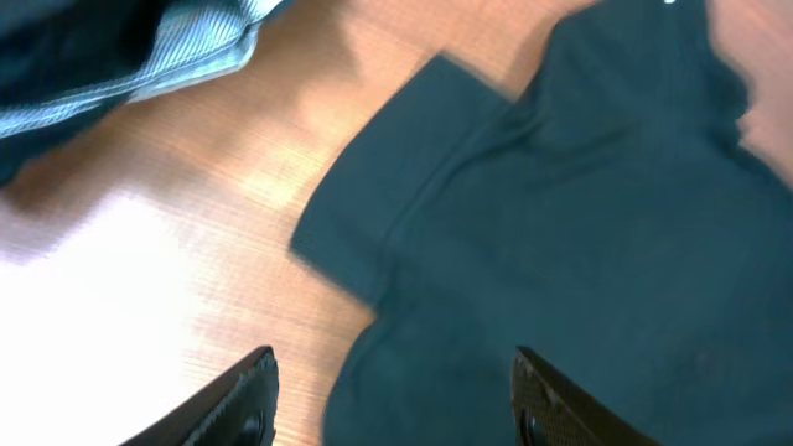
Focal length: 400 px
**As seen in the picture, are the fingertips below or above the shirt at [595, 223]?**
below

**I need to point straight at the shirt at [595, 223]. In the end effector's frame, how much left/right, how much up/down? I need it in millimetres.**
right by 162 millimetres, down by 71 millimetres

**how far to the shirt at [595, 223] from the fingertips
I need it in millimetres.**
roughly 284 millimetres

